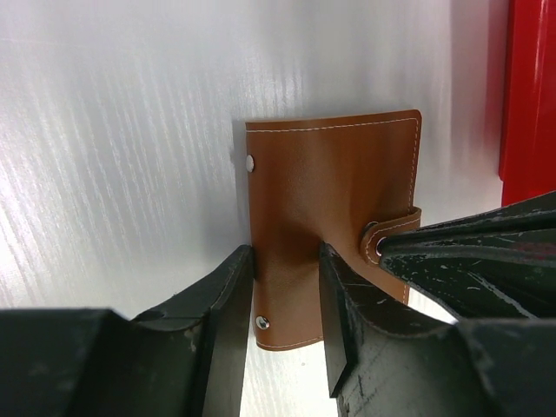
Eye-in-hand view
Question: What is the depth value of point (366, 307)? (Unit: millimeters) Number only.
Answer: 78

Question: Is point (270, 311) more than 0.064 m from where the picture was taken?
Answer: yes

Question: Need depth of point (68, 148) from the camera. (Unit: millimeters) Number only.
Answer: 116

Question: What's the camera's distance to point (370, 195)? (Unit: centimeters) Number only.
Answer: 14.8

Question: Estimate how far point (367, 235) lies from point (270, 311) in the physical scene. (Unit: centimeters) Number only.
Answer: 5.5

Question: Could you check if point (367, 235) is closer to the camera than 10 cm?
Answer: no

